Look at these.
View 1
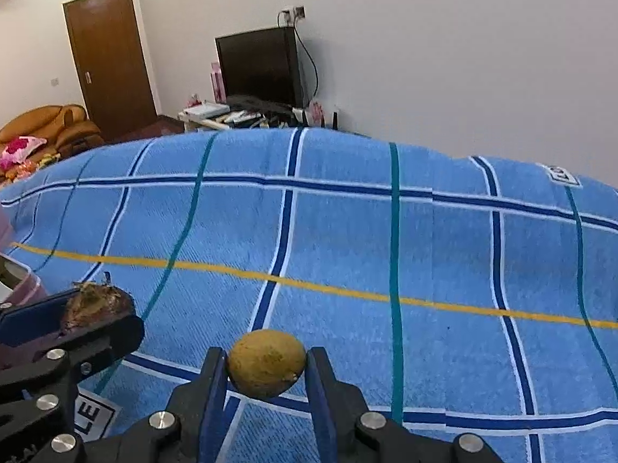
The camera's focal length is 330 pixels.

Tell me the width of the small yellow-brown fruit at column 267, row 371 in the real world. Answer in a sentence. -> The physical width of the small yellow-brown fruit at column 267, row 371 comes out to 27 mm.
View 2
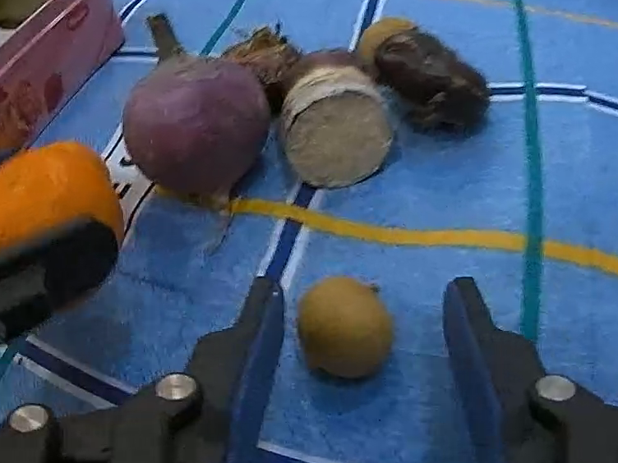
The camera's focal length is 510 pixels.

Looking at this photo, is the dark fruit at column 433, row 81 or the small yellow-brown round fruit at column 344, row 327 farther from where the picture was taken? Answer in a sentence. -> Between the dark fruit at column 433, row 81 and the small yellow-brown round fruit at column 344, row 327, the object deeper in the scene is the dark fruit.
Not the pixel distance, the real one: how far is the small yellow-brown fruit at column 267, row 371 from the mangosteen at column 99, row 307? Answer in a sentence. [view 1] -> The small yellow-brown fruit at column 267, row 371 and the mangosteen at column 99, row 307 sit about 83 mm from each other.
